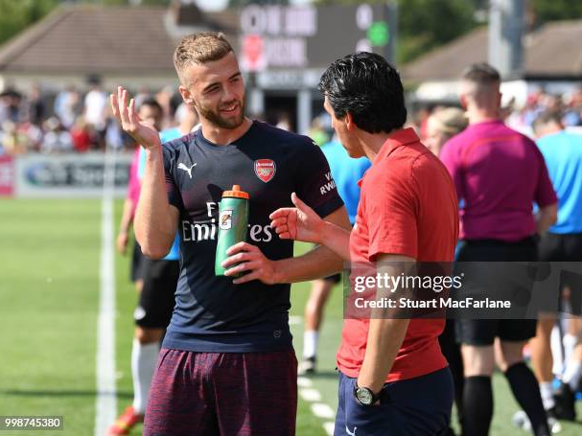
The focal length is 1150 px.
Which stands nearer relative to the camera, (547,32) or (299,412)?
(299,412)

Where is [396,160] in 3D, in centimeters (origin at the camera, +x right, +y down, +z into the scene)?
(36, -20, 391)

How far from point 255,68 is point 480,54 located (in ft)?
151

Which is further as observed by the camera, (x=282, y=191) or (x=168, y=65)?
(x=168, y=65)

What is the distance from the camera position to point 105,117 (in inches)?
1446

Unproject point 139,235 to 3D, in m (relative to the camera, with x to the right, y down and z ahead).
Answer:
(-0.58, 0.07, 4.43)

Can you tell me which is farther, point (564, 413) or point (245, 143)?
point (564, 413)

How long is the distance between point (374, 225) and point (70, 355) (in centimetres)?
704

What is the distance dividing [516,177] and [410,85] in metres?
62.4

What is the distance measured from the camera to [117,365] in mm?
9828

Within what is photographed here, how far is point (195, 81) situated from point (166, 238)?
2.00ft

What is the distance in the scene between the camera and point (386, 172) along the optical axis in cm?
388

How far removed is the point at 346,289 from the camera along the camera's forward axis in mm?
4274

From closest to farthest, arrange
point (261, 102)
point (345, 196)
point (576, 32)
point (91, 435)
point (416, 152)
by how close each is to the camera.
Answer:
1. point (416, 152)
2. point (91, 435)
3. point (345, 196)
4. point (261, 102)
5. point (576, 32)

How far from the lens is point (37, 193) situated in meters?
30.4

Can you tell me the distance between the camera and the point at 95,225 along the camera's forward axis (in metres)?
24.3

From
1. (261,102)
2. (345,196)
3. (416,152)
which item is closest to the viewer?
(416,152)

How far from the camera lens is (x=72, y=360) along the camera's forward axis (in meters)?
10.1

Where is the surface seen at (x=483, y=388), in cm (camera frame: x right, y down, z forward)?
(107, 94, 638)

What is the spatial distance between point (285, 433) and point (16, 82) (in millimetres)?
56154

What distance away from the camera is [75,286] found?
15.4 metres

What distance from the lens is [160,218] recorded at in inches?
172

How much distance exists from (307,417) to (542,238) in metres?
2.20
